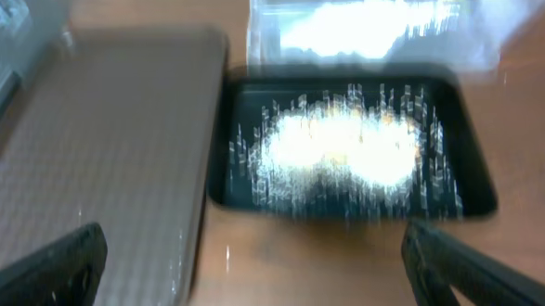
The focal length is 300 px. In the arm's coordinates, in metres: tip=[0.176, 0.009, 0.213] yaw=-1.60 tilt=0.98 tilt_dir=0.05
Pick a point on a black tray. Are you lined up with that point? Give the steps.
Black tray: at (323, 194)
Where the gripper would land if lowered straight down: (276, 297)
Error right in the image: about 0.056 m
Error up in the image: about 0.100 m
Image right, in the arm's axes = (cos(yaw), sin(yaw)) = (cos(-1.60), sin(-1.60)) = (-0.029, -1.000)
Image up, in the arm's axes = (-sin(yaw), cos(yaw)) = (1.000, -0.029)
Move = error right * image right + error up * image up = 0.056 * (-0.029, -1.000) + 0.100 * (1.000, -0.029) = (0.098, -0.059) m
New position = tip + move = (0.176, 0.009) + (0.098, -0.059) = (0.274, -0.050) m
Length of the move = sqrt(0.098^2 + (-0.059)^2) = 0.114 m
Lined up (within 0.02 m)? 0.114 >= 0.02, so no
